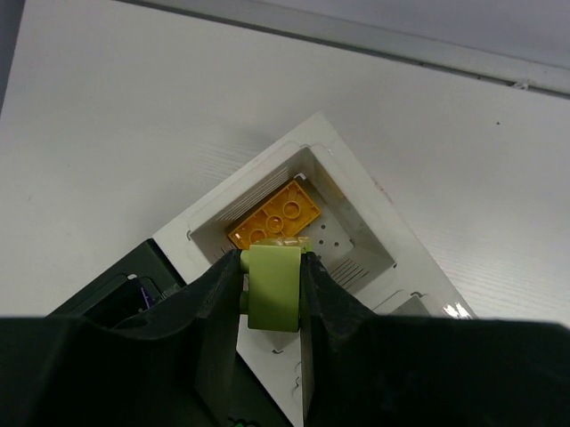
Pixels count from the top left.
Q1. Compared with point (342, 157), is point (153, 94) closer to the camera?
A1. nope

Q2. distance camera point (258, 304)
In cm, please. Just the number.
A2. 12.7

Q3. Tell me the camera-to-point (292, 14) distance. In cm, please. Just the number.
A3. 30.7

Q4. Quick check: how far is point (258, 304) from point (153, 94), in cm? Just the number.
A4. 25.1

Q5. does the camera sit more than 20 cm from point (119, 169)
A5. yep

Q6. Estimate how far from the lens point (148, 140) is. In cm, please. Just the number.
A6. 30.6

